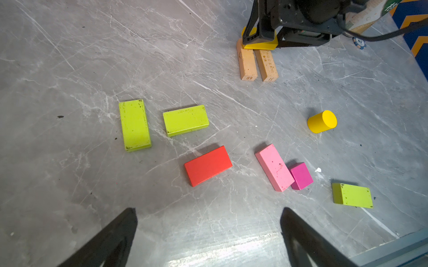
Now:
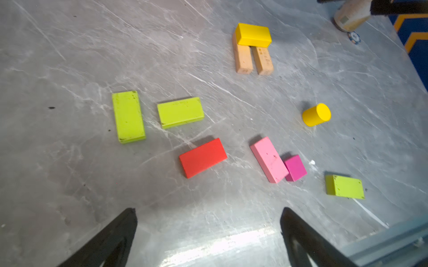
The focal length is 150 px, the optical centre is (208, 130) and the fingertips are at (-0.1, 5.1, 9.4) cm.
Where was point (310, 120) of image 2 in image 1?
[315, 127]
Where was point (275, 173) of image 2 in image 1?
[281, 181]
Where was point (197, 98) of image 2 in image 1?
[202, 106]
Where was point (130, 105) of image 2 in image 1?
[137, 113]
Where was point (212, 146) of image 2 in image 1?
[217, 154]
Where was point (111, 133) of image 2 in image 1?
[118, 141]
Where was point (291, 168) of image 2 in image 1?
[297, 176]
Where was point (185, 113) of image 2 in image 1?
[191, 121]
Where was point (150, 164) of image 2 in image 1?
[155, 172]
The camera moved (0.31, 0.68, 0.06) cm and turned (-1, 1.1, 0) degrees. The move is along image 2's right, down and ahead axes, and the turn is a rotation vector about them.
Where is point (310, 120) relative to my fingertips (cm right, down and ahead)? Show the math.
In image 1: (315, 127)
Lens distortion: small
Corrected for the turn = (315, 127) rotated by (1, -1.1, 0) degrees = (311, 124)
Disparity in y = 124 - 120 = 4 px, too small to triangulate
Depth: about 26.7 cm
Right of the camera = (x - centre x) * depth / focal length = (310 - 208) * 26.7 / 150 = 18.2 cm
Down from the camera = (y - centre y) * depth / focal length = (120 - 130) * 26.7 / 150 = -1.8 cm
From the fingertips = (right, down, depth) - fingertips = (18.2, -1.8, 26.7) - (-0.1, 5.1, 9.4) = (18.3, -6.9, 17.3) cm
Would the fingertips close on that exact spot? no
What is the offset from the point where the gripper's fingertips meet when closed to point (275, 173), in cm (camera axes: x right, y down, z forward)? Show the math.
In image 1: (281, 181)
Lens distortion: small
Corrected for the turn = (281, 181) rotated by (1, -1.1, 0) degrees = (277, 178)
Disparity in y = 178 - 173 = 5 px, too small to triangulate
Depth: about 22.0 cm
Right of the camera: about 9.8 cm
Down from the camera: about 5.8 cm
From the fingertips = (right, down, depth) - fingertips = (9.8, 5.8, 22.0) - (-0.1, 5.1, 9.4) = (9.9, 0.7, 12.6) cm
Would the fingertips close on that exact spot? no
